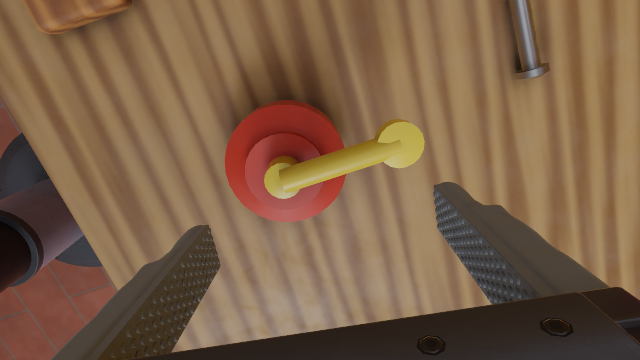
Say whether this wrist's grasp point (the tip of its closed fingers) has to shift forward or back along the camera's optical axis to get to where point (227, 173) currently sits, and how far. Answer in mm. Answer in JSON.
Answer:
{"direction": "forward", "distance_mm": 149}

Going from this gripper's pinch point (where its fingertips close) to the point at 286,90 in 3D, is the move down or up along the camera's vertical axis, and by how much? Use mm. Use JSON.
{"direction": "up", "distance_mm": 109}

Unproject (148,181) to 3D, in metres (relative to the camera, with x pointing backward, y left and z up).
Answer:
(-0.382, 0.176, -0.002)

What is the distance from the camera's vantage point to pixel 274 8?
334 millimetres

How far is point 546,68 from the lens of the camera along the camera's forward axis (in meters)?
0.33

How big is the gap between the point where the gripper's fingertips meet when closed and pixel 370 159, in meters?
0.11

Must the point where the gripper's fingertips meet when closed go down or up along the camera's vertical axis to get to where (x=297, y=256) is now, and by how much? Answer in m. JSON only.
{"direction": "down", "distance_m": 0.062}

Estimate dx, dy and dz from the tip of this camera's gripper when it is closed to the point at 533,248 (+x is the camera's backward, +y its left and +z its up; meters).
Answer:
(0.079, -0.059, 0.004)

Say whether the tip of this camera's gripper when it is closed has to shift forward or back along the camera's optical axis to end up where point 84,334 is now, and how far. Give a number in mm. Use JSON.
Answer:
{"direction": "back", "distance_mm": 77}

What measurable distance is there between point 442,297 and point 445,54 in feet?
0.89

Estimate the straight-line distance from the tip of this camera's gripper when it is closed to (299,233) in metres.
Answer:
0.23

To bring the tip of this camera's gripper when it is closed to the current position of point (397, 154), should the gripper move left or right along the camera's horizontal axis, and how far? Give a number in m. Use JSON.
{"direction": "right", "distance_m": 0.057}

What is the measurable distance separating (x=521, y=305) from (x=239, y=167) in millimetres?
281

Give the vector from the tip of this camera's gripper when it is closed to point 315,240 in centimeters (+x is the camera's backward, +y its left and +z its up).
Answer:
(-22.4, 0.6, -4.3)

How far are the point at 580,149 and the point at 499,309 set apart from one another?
398 millimetres

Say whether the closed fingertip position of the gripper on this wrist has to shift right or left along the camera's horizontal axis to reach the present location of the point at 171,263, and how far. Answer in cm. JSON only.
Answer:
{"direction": "left", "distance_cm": 6.0}

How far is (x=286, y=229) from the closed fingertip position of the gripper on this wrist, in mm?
224

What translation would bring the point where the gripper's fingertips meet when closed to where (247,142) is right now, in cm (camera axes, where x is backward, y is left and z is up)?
(-13.5, 6.4, 5.6)

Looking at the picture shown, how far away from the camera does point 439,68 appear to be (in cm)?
35.5

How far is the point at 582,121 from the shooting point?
37.5 centimetres
